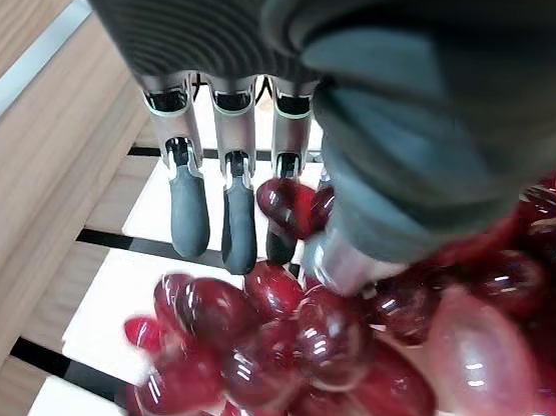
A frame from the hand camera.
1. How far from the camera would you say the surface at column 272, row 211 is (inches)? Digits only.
5.0
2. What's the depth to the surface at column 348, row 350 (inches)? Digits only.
3.2
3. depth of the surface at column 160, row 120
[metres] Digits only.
0.114
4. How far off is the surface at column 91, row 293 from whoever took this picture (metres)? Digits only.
0.187
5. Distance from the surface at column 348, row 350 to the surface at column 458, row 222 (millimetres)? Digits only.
43
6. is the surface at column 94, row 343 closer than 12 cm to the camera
No.
